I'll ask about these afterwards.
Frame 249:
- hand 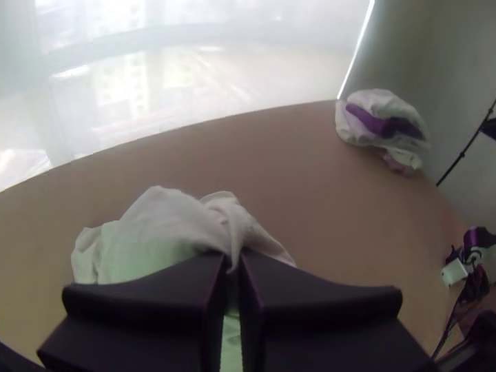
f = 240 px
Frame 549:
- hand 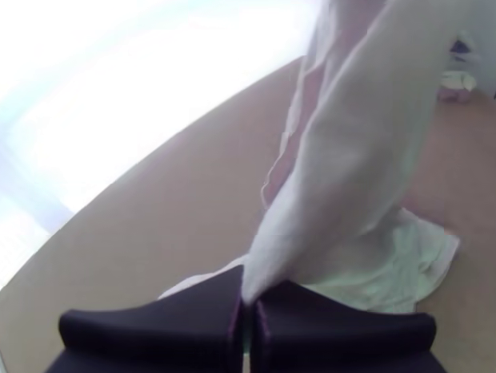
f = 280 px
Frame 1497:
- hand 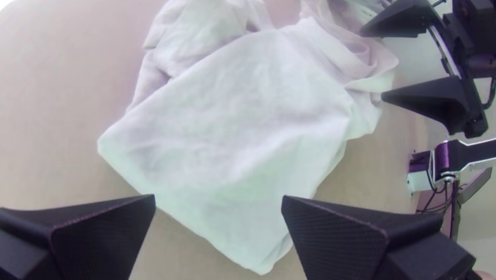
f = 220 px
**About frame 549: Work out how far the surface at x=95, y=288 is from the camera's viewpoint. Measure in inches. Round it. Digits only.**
14

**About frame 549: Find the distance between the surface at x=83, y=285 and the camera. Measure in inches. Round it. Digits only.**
14

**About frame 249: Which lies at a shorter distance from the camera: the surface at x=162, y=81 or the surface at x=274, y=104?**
surface at x=162, y=81

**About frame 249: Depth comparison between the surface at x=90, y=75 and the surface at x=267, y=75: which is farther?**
surface at x=267, y=75

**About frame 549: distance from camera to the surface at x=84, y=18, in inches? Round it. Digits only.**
16

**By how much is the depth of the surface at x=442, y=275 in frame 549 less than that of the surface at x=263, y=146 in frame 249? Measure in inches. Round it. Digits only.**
11

